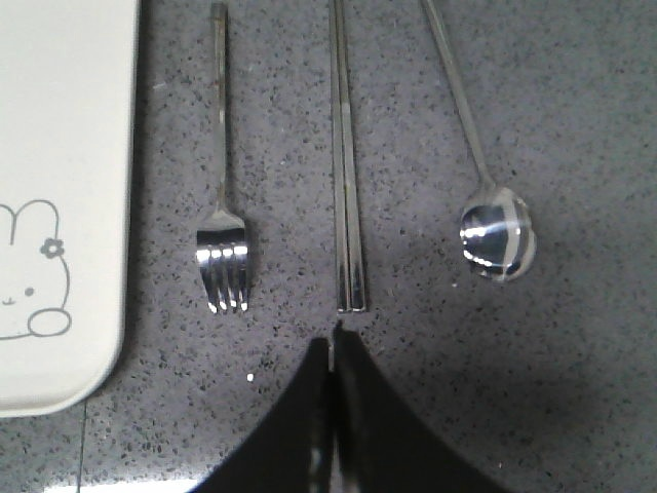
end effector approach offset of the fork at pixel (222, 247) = 124 mm
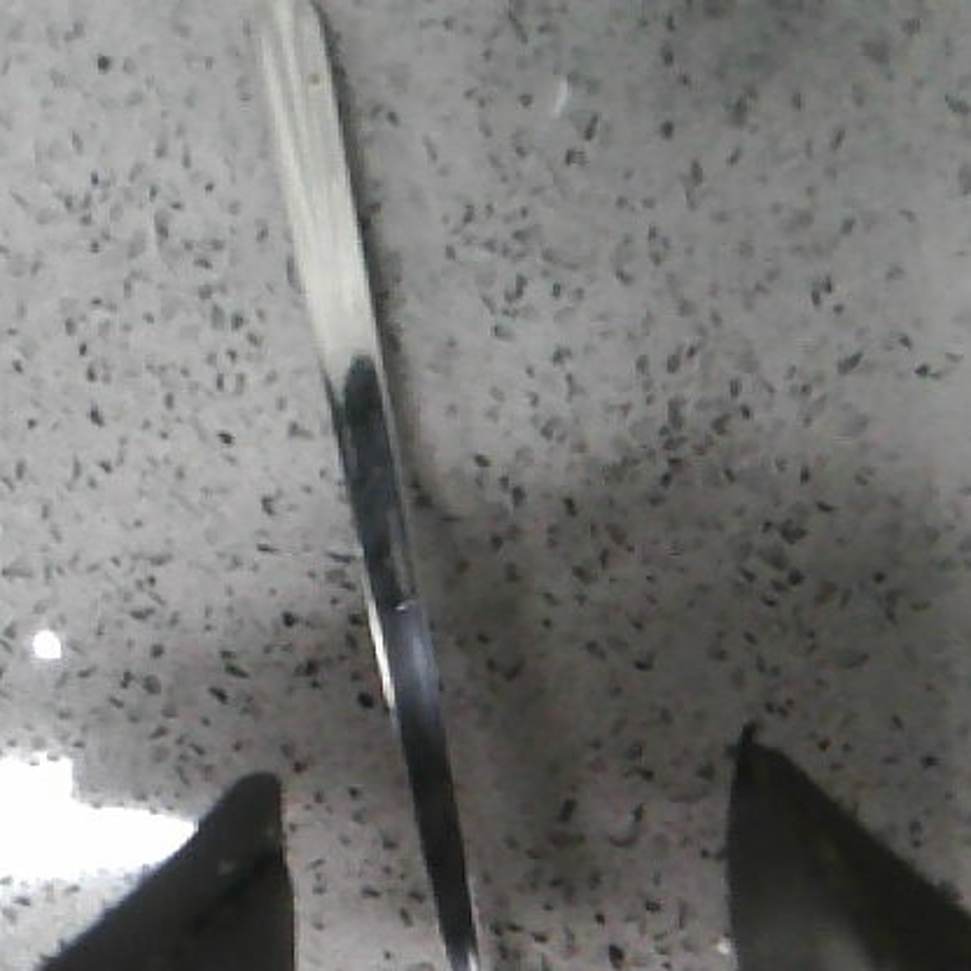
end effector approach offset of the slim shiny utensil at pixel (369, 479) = 43 mm
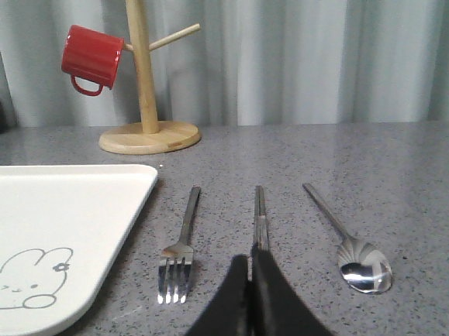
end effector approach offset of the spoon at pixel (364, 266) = 133 mm
